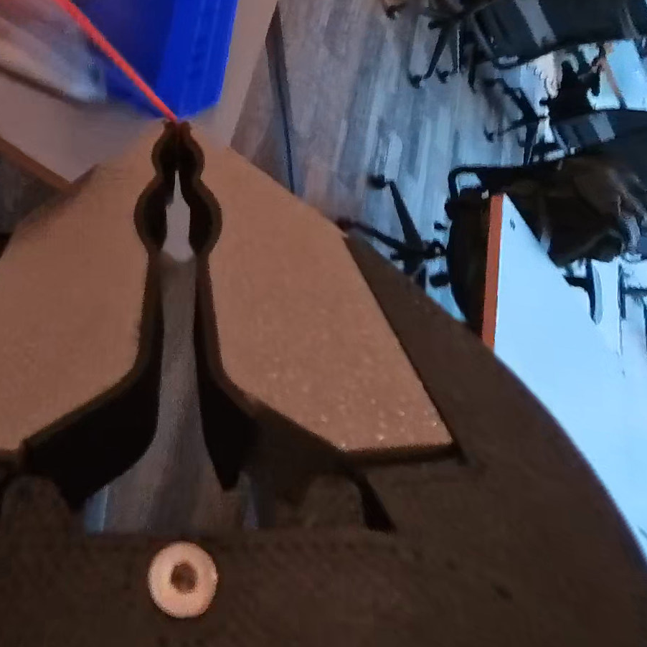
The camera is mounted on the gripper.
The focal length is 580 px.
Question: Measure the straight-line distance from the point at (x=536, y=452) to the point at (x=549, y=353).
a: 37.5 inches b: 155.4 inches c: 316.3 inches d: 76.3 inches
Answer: d: 76.3 inches

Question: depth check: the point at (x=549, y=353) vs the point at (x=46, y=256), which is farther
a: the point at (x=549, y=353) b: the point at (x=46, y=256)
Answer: a: the point at (x=549, y=353)

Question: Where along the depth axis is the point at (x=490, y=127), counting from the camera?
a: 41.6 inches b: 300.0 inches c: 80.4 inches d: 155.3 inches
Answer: d: 155.3 inches

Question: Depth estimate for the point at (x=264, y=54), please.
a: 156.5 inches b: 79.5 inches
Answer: b: 79.5 inches

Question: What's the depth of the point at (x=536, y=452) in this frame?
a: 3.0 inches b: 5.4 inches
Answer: a: 3.0 inches

